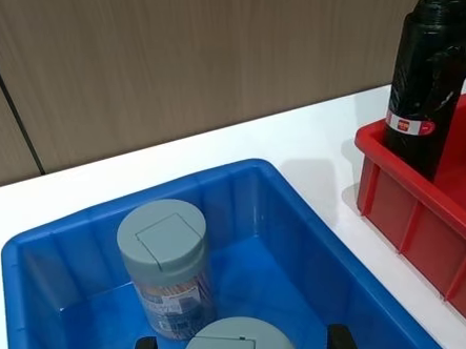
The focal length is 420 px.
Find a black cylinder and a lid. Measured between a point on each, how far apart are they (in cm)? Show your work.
Black cylinder: at (440, 31), depth: about 23.0 cm
Lid: at (162, 234), depth: about 22.2 cm
Offset in the image plane: about 19.1 cm
Depth offset = 23.0 - 22.2 = 0.8 cm
Total distance = sqrt(offset in the image plane^2 + depth offset^2) = sqrt(19.1^2 + 0.8^2) = 19.1 cm
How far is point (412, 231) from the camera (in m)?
0.293
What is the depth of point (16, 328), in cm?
20.1
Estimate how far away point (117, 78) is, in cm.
38.3
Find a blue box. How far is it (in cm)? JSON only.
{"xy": [285, 272], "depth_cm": 30.0}
